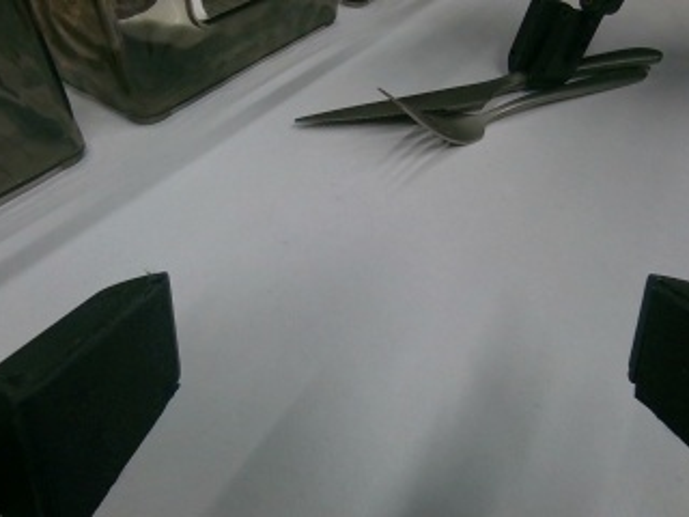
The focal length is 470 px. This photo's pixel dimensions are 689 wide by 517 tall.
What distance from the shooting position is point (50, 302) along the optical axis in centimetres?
14.8

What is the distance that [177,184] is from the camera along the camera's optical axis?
185 millimetres

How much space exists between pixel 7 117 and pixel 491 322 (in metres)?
0.175

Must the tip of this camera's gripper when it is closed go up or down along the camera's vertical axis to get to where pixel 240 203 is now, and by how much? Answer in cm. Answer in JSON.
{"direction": "up", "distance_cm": 2.9}

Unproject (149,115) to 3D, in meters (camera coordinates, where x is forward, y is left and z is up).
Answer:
(0.205, 0.084, 0.062)

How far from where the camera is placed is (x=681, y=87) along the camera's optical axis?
0.881ft

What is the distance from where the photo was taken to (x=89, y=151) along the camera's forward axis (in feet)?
0.634

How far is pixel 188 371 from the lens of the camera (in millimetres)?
137

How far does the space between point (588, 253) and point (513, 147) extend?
65 mm

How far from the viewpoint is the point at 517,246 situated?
178 mm

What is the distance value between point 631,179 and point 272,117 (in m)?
0.169

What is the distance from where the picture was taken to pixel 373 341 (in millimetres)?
147

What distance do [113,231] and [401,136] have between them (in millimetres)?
127

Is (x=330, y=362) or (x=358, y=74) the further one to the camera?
(x=358, y=74)

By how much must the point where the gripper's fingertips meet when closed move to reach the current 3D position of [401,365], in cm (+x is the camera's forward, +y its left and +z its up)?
(3.0, -0.4, -2.5)

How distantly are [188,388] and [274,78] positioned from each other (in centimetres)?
16.6

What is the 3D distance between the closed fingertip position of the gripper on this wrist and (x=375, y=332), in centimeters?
4.0

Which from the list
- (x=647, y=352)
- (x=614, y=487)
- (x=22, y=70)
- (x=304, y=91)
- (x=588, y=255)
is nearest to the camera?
(x=647, y=352)

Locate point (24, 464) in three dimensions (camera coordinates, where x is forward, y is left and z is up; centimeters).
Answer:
(5.7, 3.8, -2.5)

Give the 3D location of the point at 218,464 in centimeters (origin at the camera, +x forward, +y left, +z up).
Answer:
(12.1, 3.2, -5.3)

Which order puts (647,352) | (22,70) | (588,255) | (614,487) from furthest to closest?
1. (588,255)
2. (22,70)
3. (614,487)
4. (647,352)

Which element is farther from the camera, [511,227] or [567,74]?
[567,74]

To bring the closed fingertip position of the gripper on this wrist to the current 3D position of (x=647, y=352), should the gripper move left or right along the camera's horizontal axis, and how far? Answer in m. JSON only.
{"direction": "right", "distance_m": 0.036}

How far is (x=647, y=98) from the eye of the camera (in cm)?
25.7

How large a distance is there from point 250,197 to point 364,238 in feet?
0.157

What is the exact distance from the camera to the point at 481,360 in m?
0.146
